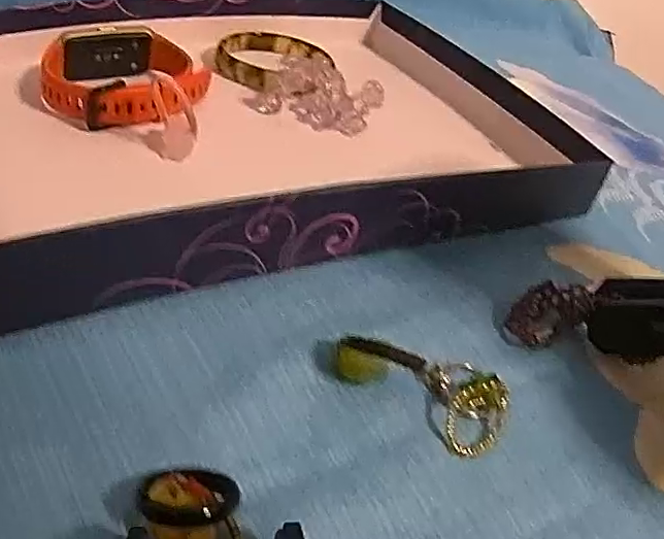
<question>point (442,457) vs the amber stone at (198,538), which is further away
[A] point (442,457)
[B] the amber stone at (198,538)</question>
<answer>A</answer>
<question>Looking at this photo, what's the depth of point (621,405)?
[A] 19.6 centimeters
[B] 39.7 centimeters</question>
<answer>A</answer>
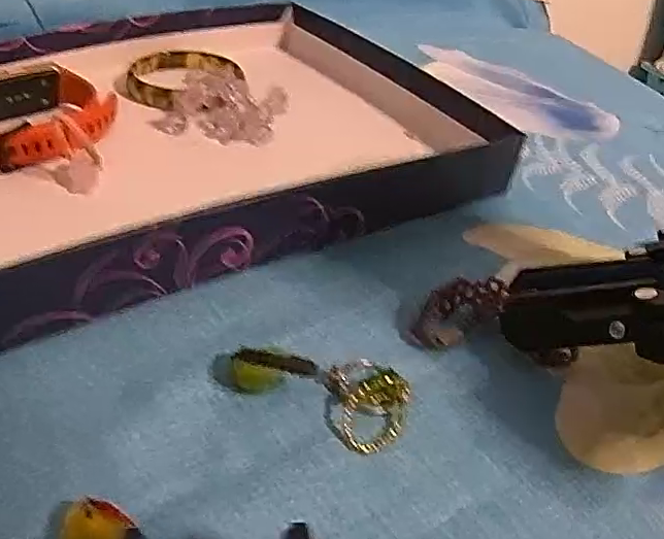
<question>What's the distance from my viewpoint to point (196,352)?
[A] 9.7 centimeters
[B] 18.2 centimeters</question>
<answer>B</answer>
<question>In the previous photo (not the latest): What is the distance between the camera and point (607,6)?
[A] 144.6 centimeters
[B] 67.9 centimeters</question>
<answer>B</answer>
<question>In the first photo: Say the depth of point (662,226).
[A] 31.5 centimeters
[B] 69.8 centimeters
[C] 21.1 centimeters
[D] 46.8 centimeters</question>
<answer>A</answer>
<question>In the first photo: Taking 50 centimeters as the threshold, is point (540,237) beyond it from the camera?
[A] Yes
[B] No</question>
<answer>B</answer>
